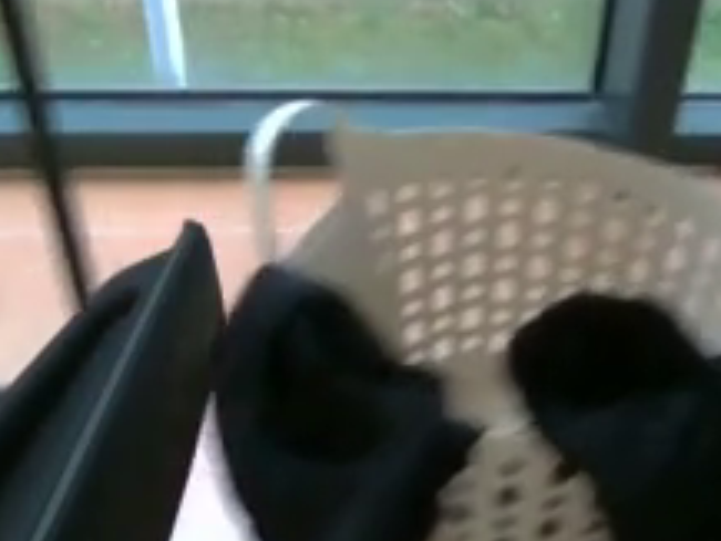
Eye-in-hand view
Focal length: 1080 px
From the surface at (x=373, y=141) to the surface at (x=290, y=479) it is 32.1 cm.
The camera depth at the surface at (x=456, y=277) is 102.3 cm.
Measured in 3D, the distance from the surface at (x=596, y=300) to the surface at (x=98, y=147) is 79.7 cm.
A straight line from the surface at (x=323, y=263) to the surface at (x=642, y=250) would be 28.7 cm long.
The estimated depth of the surface at (x=373, y=141) from the camera is 92.7 cm.
From the lens, the surface at (x=596, y=300) is about 71.1 cm away.
